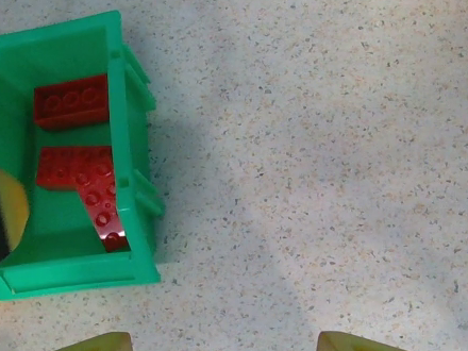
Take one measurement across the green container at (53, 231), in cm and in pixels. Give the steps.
Real size ≈ 18.5 cm
Opposite edges: (43, 28), (73, 289)
Size in pixels = √((73 - 43)² + (289 - 28)²) = 263 px
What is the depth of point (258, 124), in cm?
32.7
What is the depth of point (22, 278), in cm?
28.3
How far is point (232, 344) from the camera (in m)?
0.289
